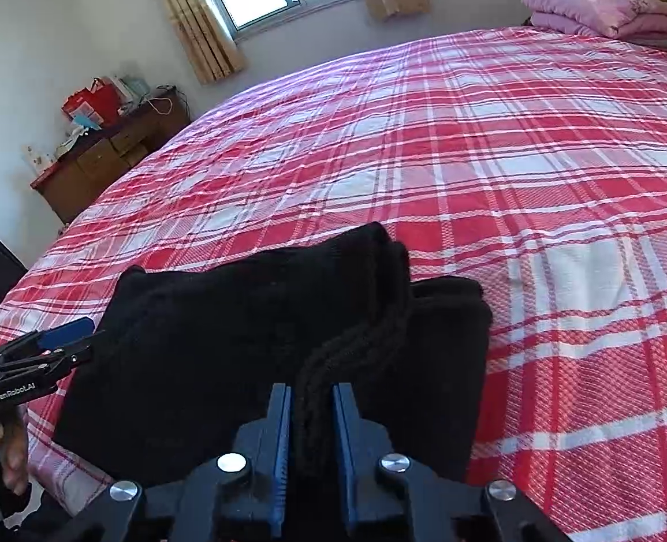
The camera sees the surface at (x=247, y=141) at a depth of 0.641 meters.
Seen from the camera, the surface at (x=228, y=527) lies at a depth of 0.057 meters.
In this photo, of the surface at (x=500, y=100) and the surface at (x=235, y=83), the one closer to the camera is the surface at (x=500, y=100).
The estimated depth of the surface at (x=373, y=189) from the camera is 0.323 meters.
The depth of the surface at (x=107, y=408) is 0.193 meters.
The surface at (x=607, y=216) appears at a camera distance of 0.176 meters.
